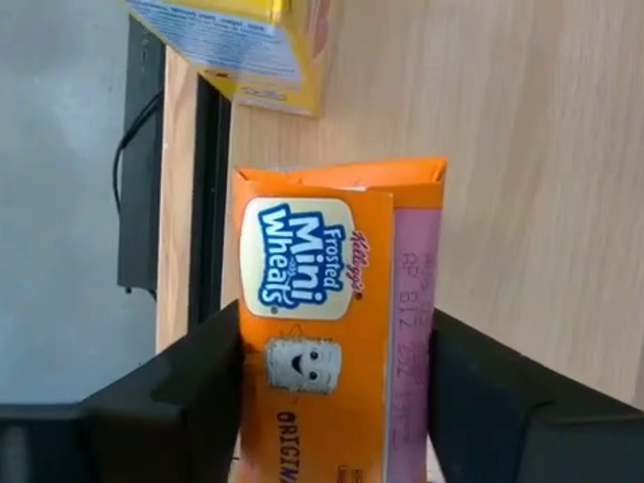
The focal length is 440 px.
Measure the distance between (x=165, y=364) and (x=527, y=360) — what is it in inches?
2.37

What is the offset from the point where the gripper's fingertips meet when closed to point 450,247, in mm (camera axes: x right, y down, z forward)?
(55, -17, 92)

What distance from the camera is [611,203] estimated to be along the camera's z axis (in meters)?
0.20

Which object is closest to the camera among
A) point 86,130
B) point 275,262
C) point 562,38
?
point 275,262

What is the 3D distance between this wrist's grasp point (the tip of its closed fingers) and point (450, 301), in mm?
109

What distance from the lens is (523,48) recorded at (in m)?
0.19

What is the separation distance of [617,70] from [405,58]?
0.291ft

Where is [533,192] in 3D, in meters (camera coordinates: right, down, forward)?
(0.093, -0.022, 0.198)

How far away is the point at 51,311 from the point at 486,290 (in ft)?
4.26

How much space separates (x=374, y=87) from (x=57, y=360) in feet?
4.37

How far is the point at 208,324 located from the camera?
85 mm

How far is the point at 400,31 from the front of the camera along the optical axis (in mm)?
194

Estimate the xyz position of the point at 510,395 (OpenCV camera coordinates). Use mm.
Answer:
(27, 22, 65)

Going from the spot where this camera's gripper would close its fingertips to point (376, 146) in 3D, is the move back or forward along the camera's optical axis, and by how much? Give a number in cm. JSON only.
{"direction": "forward", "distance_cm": 9.0}

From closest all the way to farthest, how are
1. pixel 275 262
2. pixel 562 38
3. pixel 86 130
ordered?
pixel 275 262 < pixel 562 38 < pixel 86 130

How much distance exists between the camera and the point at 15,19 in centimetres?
111.6

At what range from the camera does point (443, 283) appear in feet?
0.67

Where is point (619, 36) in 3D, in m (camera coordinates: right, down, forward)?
(0.125, -0.086, 0.190)

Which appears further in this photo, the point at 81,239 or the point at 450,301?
the point at 81,239

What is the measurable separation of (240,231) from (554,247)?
0.17 meters

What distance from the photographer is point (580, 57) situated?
0.19m

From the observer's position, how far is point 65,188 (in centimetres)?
114.7

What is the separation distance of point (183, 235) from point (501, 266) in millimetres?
159

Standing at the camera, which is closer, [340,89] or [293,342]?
[293,342]

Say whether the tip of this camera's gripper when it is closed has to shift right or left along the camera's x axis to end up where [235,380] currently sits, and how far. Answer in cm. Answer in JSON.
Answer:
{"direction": "left", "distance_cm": 1.9}

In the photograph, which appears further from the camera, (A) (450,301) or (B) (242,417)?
(A) (450,301)

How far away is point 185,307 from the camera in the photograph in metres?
0.23
